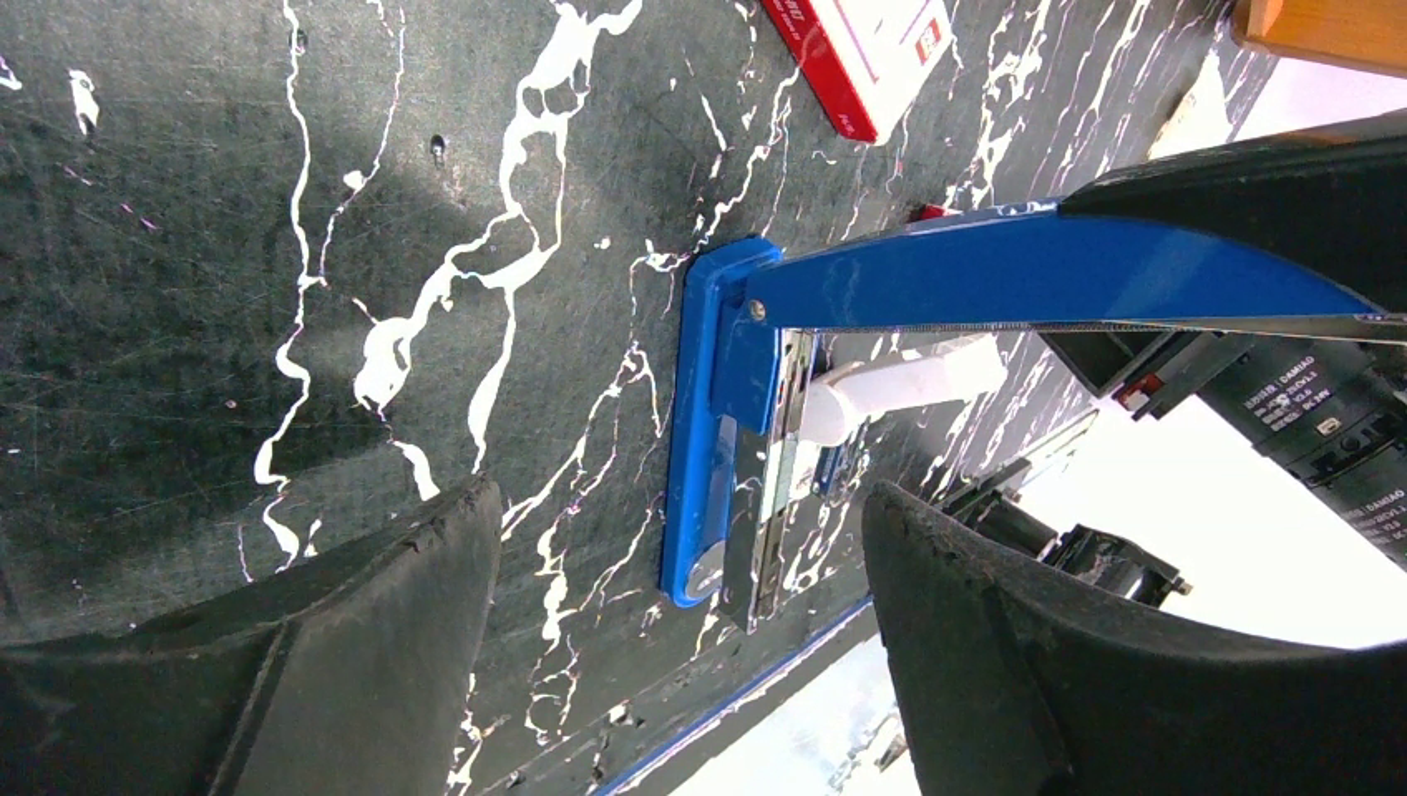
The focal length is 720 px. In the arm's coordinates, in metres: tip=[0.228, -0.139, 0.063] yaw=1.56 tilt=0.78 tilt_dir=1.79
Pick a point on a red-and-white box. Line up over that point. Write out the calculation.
Red-and-white box: pixel (866, 45)
Spot straight below the gripper: (534, 377)
Gap right in the picture ~ 0.099 m
Gap up in the picture ~ 0.062 m
Picture right, in the arm's axes = (cos(yaw), sin(yaw)) = (cos(1.56), sin(1.56)) = (0.011, 1.000)
Picture up, in the arm's axes = (-sin(yaw), cos(yaw)) = (-1.000, 0.011)
Move = gap right * picture right + gap up * picture up = 0.099 * (0.011, 1.000) + 0.062 * (-1.000, 0.011) = (-0.061, 0.100) m
New position = tip + move = (0.228, -0.139) + (-0.061, 0.100) = (0.167, -0.039) m
Distance to move = sqrt((-0.061)**2 + 0.100**2) = 0.117 m
Lined up before the move (within 0.02 m)? 0.117 >= 0.02, so no
